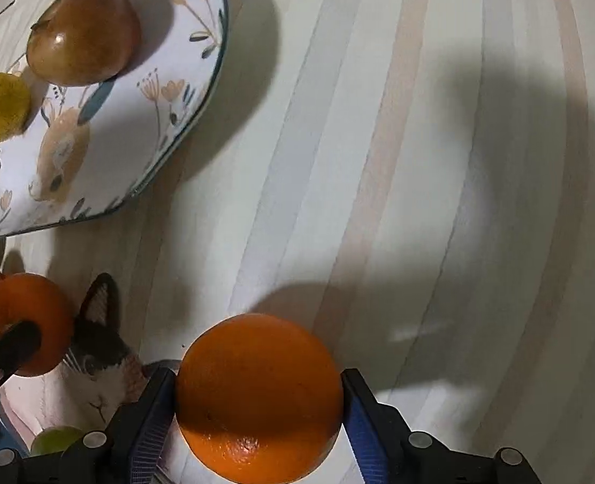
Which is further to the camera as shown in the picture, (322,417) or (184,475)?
(184,475)

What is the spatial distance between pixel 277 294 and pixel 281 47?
114 mm

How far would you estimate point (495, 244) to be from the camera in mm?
112

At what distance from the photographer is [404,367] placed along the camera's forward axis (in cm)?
11.9

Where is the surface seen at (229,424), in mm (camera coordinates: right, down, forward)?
(-19, 52, 82)

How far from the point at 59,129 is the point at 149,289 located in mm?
133

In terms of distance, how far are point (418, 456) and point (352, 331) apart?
6.4 centimetres

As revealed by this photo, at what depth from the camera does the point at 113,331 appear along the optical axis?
6.19 inches

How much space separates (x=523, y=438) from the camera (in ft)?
0.33

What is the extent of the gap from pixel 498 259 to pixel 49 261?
25.1 centimetres

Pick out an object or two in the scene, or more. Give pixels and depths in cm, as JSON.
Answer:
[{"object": "striped counter", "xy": [445, 167], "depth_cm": 11.8}, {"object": "orange", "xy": [259, 399], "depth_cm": 8.4}]

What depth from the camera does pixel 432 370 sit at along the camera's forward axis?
116 millimetres

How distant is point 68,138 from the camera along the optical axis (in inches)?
6.51

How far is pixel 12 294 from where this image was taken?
0.439 feet

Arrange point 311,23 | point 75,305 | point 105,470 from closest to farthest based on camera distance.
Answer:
point 105,470 < point 311,23 < point 75,305

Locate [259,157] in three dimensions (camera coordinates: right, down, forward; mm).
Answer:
(-16, -36, 138)

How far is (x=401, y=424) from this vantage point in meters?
0.08

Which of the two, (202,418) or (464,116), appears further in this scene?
(464,116)
